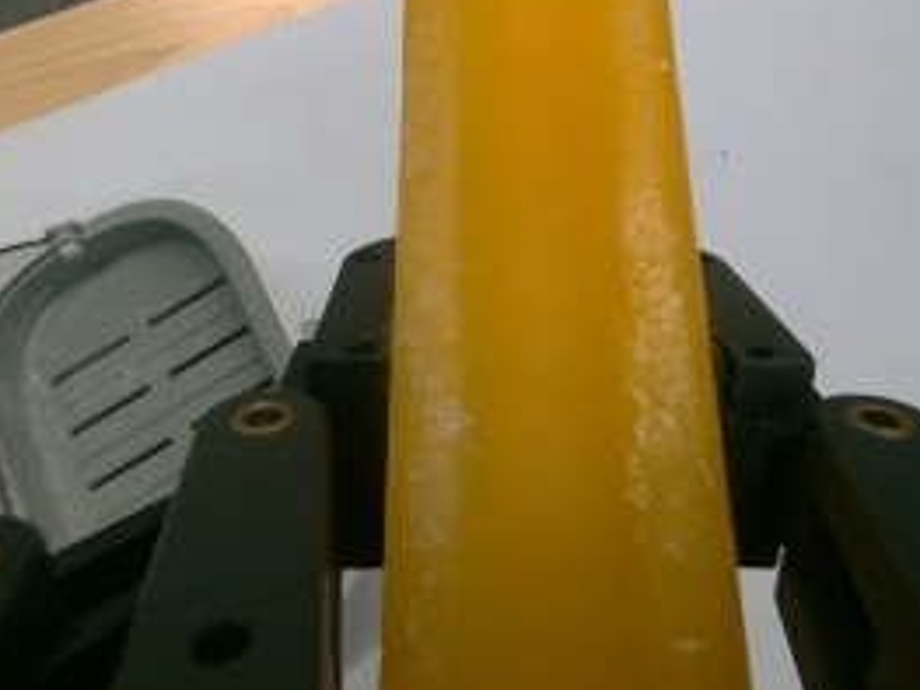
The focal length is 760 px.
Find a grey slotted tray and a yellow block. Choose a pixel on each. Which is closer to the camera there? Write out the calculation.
Grey slotted tray: at (131, 330), depth ≈ 20.6 cm
Yellow block: at (564, 625), depth ≈ 6.8 cm
Comparison: 6.8 < 20.6
Closer: yellow block
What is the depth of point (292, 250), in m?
0.26
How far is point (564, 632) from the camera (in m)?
0.07
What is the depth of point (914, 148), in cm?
29.1
